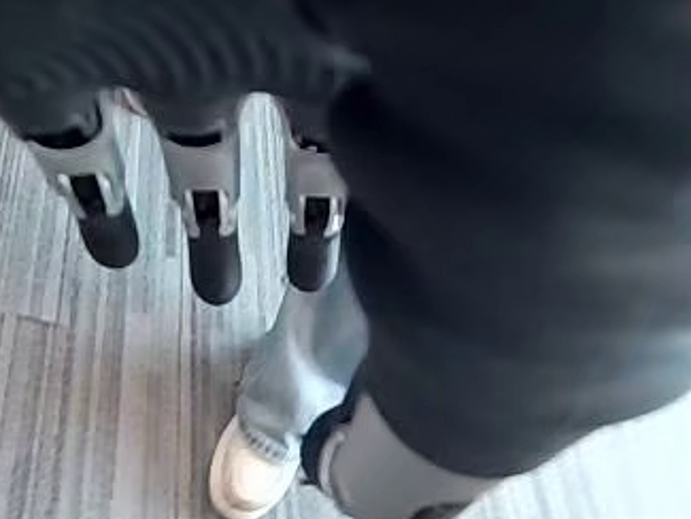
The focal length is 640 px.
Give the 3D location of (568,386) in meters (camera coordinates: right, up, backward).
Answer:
(0.024, -0.014, -0.072)

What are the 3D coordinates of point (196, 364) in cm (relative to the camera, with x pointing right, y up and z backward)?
(-17.3, -12.3, -73.0)

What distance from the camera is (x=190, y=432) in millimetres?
675

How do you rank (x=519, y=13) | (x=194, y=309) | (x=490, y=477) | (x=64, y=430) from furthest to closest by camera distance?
(x=194, y=309) → (x=64, y=430) → (x=490, y=477) → (x=519, y=13)

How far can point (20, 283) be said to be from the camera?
665 millimetres

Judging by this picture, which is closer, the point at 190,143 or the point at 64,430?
the point at 190,143

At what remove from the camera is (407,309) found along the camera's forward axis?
73mm

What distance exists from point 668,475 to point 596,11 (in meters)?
1.318

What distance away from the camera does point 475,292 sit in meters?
0.067

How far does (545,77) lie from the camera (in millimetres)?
52

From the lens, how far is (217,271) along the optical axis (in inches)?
7.88

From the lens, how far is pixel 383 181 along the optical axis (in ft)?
0.211

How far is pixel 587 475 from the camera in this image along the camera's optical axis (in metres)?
1.036

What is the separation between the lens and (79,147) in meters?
0.106

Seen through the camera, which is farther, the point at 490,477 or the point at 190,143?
the point at 190,143

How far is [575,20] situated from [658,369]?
0.125 feet

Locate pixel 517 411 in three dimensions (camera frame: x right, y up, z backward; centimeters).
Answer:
(2.0, -1.8, -7.7)

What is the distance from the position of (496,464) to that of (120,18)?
0.071 meters

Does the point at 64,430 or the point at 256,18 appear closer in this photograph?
the point at 256,18

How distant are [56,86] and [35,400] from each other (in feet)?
2.043

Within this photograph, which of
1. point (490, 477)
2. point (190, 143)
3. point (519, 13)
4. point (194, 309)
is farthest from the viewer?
point (194, 309)

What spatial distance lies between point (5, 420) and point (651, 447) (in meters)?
1.091
